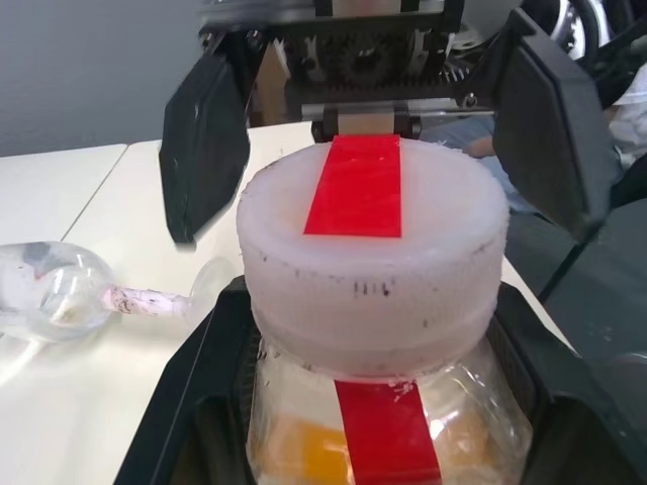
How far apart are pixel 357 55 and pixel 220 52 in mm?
39

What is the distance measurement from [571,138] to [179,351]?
8.1cm

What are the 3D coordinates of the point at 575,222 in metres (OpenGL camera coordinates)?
(0.043, 0.004, -0.068)

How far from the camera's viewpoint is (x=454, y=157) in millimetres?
82

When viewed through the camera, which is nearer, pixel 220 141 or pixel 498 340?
pixel 498 340

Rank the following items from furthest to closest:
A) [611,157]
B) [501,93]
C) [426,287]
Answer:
[501,93], [611,157], [426,287]

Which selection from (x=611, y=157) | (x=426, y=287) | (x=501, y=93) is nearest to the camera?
(x=426, y=287)

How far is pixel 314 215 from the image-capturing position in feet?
0.200

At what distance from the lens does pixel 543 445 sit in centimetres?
6.0

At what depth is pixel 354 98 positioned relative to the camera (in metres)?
0.126

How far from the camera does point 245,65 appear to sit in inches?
4.15

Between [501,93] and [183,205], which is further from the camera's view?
[501,93]

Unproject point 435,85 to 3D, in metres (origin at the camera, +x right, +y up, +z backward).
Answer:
(0.034, 0.049, -0.121)

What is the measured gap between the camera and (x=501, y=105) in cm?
10.3

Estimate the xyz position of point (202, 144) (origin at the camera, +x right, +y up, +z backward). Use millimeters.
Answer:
(-24, 20, -81)

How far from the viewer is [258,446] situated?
0.206 ft

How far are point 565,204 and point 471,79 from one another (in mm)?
60

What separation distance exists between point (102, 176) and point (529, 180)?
1.637 ft

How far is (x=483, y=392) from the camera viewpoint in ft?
0.206

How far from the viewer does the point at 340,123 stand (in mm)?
129

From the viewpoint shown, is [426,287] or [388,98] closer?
[426,287]

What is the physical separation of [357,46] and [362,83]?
1.2 centimetres

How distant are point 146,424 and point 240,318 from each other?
22 millimetres
